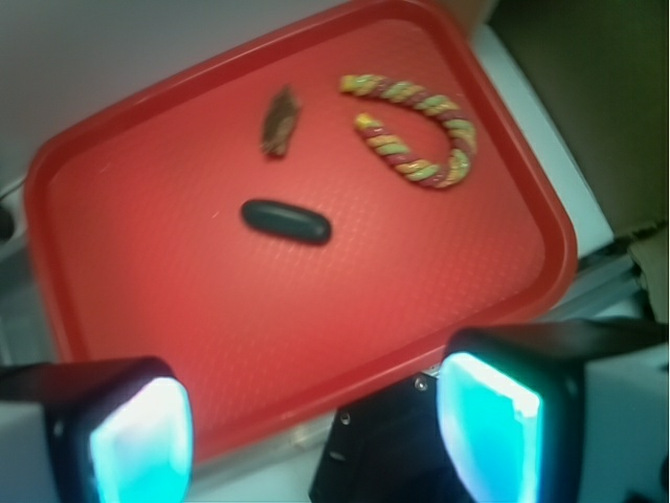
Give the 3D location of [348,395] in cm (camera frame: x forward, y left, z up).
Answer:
(25.0, -2.2, -10.1)

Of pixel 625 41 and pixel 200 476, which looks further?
pixel 200 476

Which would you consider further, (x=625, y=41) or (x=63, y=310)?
(x=63, y=310)

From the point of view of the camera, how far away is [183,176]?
0.957 ft

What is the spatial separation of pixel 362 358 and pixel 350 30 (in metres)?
0.284

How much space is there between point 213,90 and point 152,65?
0.175ft

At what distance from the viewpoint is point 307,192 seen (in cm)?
28.4

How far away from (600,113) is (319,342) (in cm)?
27.5

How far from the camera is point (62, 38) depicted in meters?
0.231

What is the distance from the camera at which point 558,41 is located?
0.807ft

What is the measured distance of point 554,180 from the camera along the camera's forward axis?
280mm

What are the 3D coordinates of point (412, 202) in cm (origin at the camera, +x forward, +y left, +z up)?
(27.7, -7.6, 4.3)

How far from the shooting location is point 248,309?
27.3 cm

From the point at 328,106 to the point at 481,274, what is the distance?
0.187m

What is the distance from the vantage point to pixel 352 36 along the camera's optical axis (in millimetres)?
302

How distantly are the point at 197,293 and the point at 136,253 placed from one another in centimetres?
6.4

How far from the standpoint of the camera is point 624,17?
18.6cm

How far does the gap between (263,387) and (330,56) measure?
0.286 meters

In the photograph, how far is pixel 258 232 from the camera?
28.1 centimetres

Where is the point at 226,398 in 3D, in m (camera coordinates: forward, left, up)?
(0.265, 0.071, -0.110)
